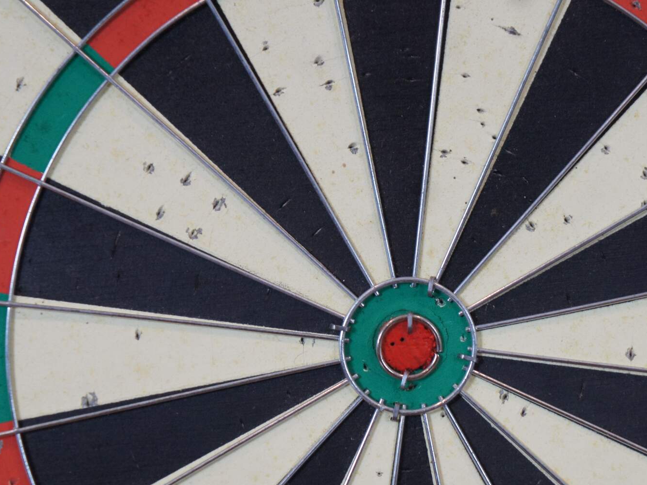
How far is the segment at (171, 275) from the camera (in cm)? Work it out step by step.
Endpoints: (37, 204), (330, 331)
Physical span: about 7.8 cm
Span in pixels = sqrt((330 - 37)^2 + (331 - 204)^2) = 319 px
Focal length: about 2190 px
Depth = focal length * physical span / span in pixels = 2190 * 7.8 / 319 = 53.5 cm
